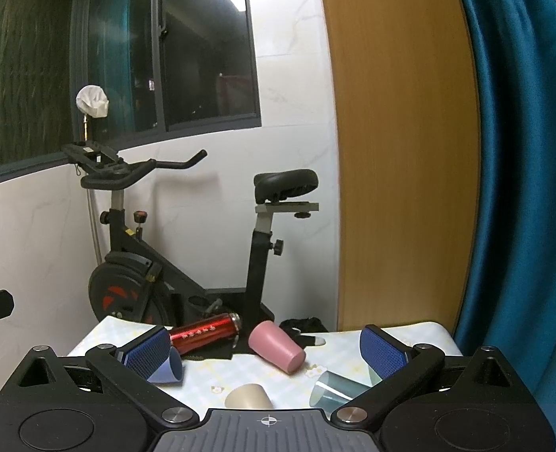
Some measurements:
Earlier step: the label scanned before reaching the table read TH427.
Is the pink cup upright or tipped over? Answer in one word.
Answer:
Tipped
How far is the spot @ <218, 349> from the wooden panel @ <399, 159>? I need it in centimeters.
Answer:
~53.5 centimeters
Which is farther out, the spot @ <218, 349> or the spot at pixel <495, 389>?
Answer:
the spot @ <218, 349>
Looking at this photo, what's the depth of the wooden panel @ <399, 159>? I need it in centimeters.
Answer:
~52.8 centimeters
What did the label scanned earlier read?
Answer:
The label scanned earlier read TH427.
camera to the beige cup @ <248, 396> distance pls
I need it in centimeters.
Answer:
~38.7 centimeters
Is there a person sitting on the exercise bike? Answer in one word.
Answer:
No
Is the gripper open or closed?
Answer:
The gripper is open.
